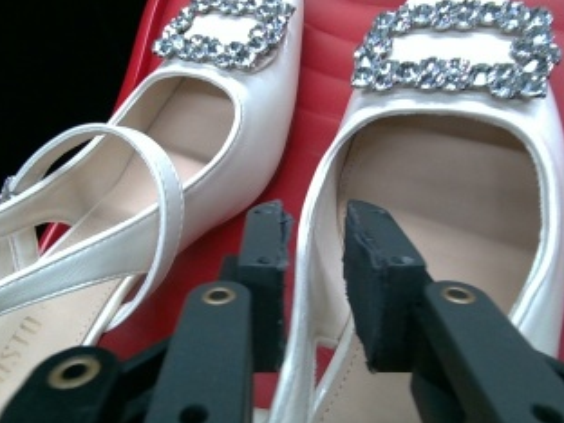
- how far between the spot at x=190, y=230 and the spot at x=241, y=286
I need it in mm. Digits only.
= 76
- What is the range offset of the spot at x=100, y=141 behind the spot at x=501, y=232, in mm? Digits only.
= 34
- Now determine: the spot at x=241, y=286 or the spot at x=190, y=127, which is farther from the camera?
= spot at x=190, y=127
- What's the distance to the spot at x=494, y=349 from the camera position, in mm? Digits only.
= 57
